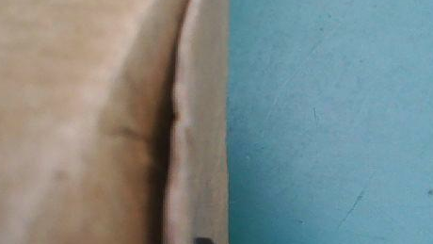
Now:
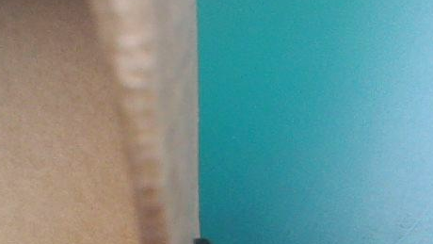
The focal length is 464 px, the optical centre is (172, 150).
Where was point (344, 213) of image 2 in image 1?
[250, 9]
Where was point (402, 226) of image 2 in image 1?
[320, 22]
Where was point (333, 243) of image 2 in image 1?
[234, 49]
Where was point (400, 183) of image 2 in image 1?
out of view
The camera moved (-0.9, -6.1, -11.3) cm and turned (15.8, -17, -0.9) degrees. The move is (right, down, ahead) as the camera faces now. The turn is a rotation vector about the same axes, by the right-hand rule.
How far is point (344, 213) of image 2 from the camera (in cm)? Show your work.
In image 1: (250, 9)
Lens distortion: small
With the camera's turn undone = (250, 9) rotated by (-15.8, 17, 0.9) degrees = (398, 137)
Shift in y = 137 − 213 = -76 px
Pixels from centre = 137 − 150 = -13 px
Depth = (focal length × move down − pixels from centre × move ahead) ÷ shift = (464 × (-6.1) − (-13) × (-11.3)) ÷ (-76) = (-2830.4 − 146.9) ÷ (-76) = -2977.3 ÷ (-76) = 39.2 cm
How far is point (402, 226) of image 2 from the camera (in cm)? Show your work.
In image 1: (320, 22)
Lens distortion: small
With the camera's turn undone = (320, 22) rotated by (-15.8, 17, 0.9) degrees = (485, 148)
Shift in x = 485 − 402 = 83 px
Pixels from centre = 485 − 172 = 313 px
Depth = (focal length × move right − pixels from centre × move ahead) ÷ shift = (464 × (-0.9) − 313 × (-11.3)) ÷ 83 = (-417.6 − (-3536.9)) ÷ 83 = 3119.3 ÷ 83 = 37.6 cm
